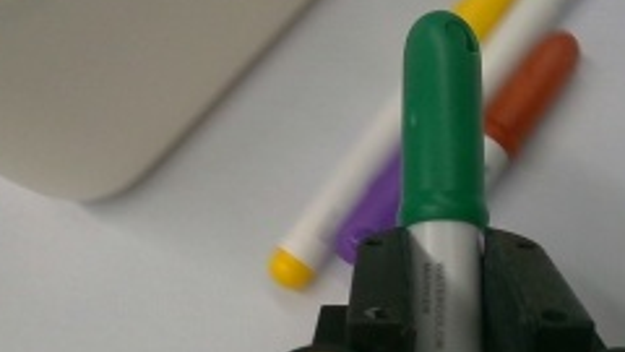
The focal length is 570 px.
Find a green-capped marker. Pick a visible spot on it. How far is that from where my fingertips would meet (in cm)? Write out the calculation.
Where the fingertips would meet: pixel (433, 265), depth: about 11.2 cm
Green-capped marker: pixel (444, 181), depth: about 10.6 cm
Ahead = object depth - fingertip depth = 10.6 - 11.2 = -0.6 cm
Right of the fingertips: about 0.2 cm
Down from the fingertips: about -1.6 cm
Straight-line distance = sqrt(ahead^2 + right^2 + down^2) = sqrt((-0.6)^2 + 0.2^2 + (-1.6)^2) = 1.7 cm
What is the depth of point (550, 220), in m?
0.18
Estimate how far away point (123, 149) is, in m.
0.20
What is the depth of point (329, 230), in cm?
18.1
